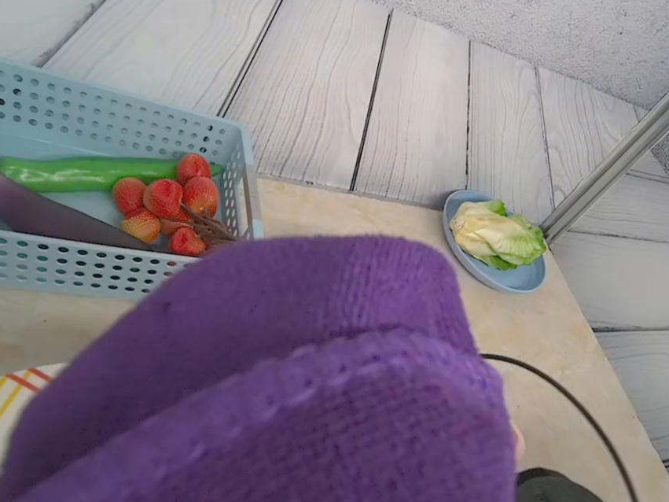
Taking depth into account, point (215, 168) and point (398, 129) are 30.1 cm apart.
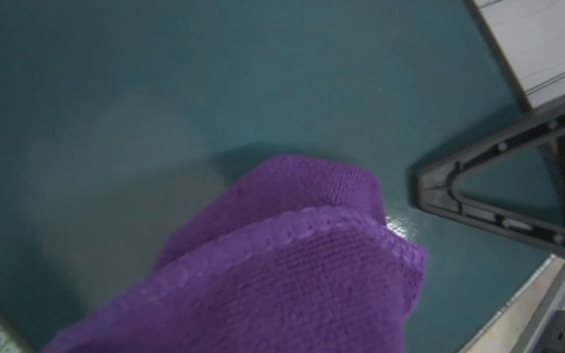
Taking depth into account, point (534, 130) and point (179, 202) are 11.8 cm apart.
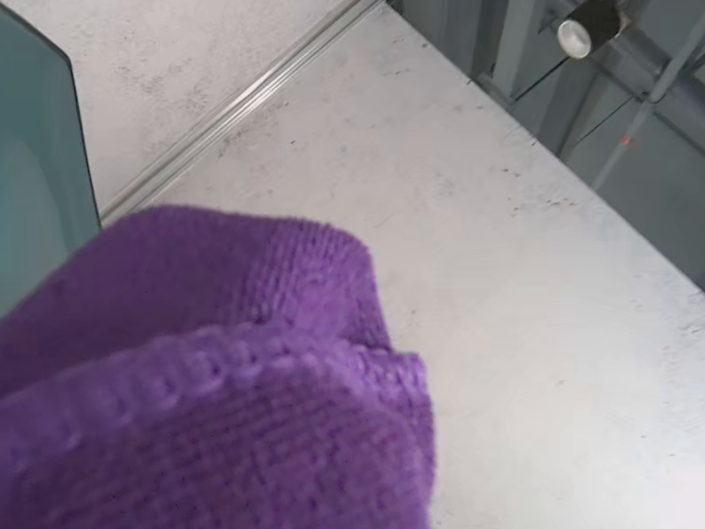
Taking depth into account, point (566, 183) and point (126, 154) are 63.3 cm apart.
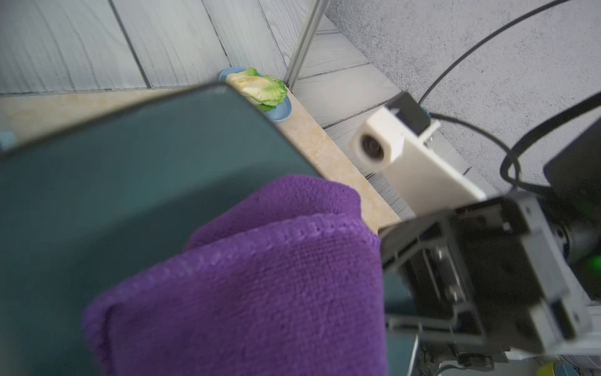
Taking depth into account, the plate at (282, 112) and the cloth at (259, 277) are 58.6 cm apart.
